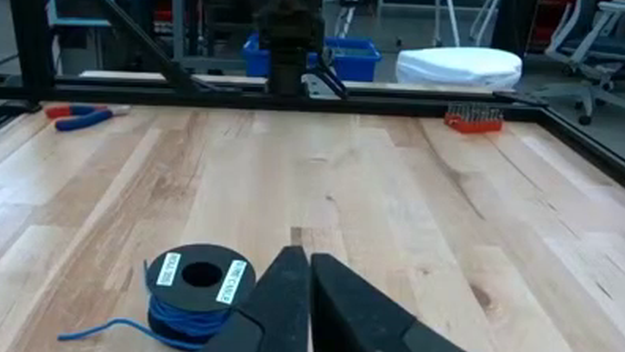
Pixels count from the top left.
The range from the camera to the spot at pixel (442, 218) is 48 cm.
In camera coordinates, the spot at pixel (166, 13) has a depth of 248 cm.
Of the spot at pixel (183, 59) and the spot at pixel (600, 46), the one nearer the lens is the spot at pixel (183, 59).
In the real scene, the spot at pixel (442, 218) and the spot at pixel (521, 272) are separated by 9 cm, point to point.
The distance between the camera and the spot at pixel (521, 272) comes out to 41 cm.
The picture puts the spot at pixel (471, 245) at a depth of 44 cm.
